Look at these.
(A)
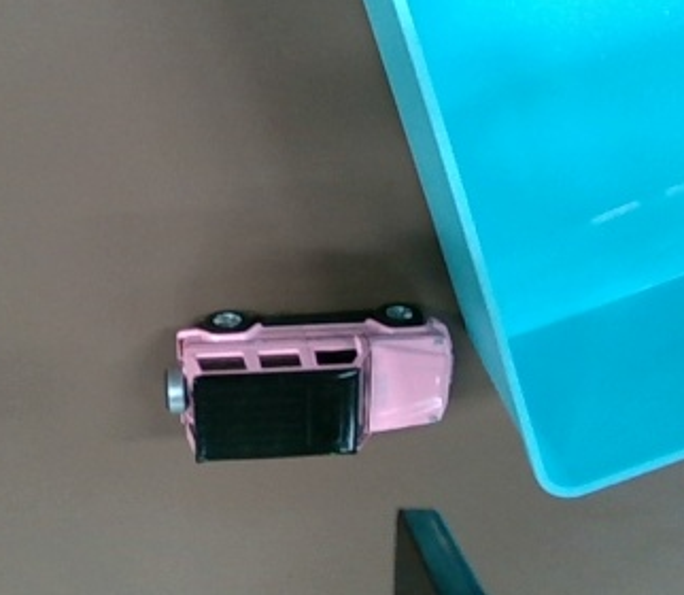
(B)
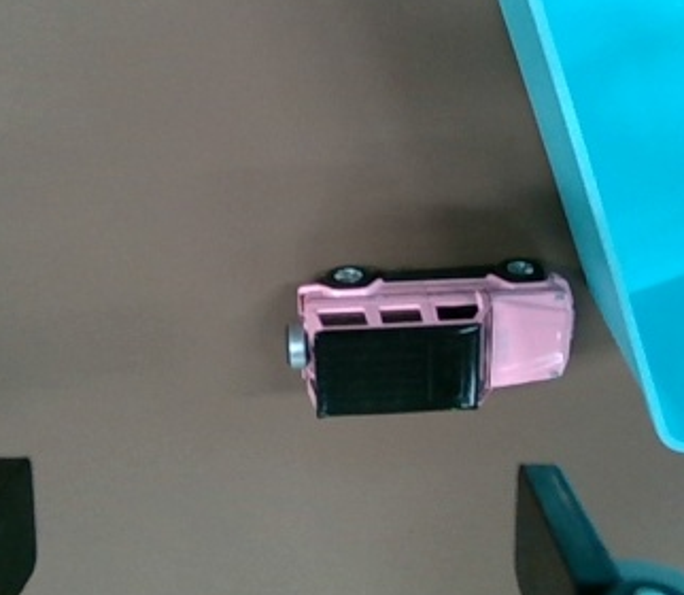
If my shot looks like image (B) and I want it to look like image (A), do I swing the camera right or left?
Right

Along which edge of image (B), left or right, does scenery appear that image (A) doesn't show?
Left

